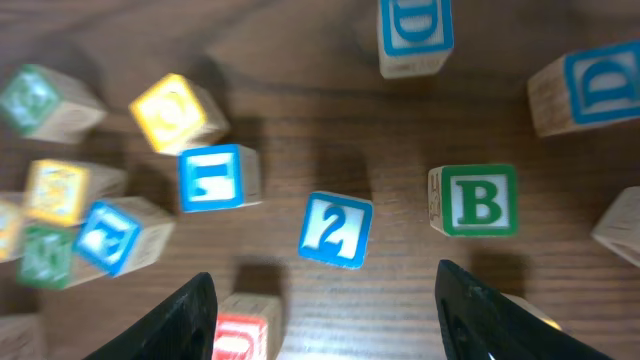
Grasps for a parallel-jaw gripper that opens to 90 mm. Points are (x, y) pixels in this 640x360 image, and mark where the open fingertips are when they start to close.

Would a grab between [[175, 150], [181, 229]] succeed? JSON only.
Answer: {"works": false, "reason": "slips"}

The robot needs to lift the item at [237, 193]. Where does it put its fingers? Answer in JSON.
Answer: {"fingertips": [[192, 234], [269, 122]]}

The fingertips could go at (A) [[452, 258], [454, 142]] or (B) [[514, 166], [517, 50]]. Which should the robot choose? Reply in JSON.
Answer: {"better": "A", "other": "finger_hits_object"}

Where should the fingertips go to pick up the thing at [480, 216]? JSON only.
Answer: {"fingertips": [[406, 200], [518, 200]]}

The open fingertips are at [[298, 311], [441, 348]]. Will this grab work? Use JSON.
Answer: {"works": false, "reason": "misses"}

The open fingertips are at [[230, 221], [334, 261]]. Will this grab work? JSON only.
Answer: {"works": false, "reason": "finger_hits_object"}

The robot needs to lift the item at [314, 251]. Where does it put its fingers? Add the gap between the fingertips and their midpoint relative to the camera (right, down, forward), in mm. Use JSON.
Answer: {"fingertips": [[290, 213], [389, 237]], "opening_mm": 52, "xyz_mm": [12, 24, 167]}

